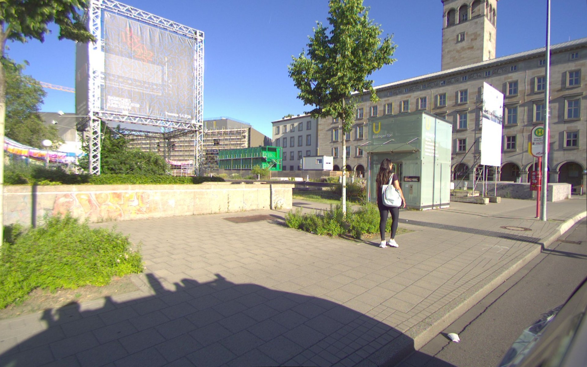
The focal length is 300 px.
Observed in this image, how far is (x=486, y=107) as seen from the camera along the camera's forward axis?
17.5m

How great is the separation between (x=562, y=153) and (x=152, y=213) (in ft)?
181

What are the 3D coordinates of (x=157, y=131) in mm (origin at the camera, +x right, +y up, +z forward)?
(-8654, 3033, 19858)

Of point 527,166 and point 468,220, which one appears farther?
point 527,166

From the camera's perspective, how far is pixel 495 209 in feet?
46.0

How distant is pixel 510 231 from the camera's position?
27.2 ft

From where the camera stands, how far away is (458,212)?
12.6 meters

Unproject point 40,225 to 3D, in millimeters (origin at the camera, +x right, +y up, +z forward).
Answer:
(-3667, -647, 4476)

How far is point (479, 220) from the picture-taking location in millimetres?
10211

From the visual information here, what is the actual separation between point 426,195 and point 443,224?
15.9 feet

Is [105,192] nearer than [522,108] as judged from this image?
Yes

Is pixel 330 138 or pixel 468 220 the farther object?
pixel 330 138

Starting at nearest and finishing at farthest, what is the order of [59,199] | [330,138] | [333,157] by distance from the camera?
1. [59,199]
2. [333,157]
3. [330,138]

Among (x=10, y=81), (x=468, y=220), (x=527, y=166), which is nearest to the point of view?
(x=10, y=81)

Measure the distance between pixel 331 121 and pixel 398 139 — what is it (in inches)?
2472

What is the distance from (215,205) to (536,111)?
5415cm

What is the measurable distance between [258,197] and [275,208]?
2.89 feet

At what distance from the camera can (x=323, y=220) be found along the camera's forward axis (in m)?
7.34

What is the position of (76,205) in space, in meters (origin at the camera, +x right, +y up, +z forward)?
(-5.23, -0.61, 7.45)

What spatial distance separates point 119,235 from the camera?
6.17 m

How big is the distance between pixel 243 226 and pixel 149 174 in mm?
8120

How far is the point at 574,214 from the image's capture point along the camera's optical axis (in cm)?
1224

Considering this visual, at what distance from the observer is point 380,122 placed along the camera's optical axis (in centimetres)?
1475
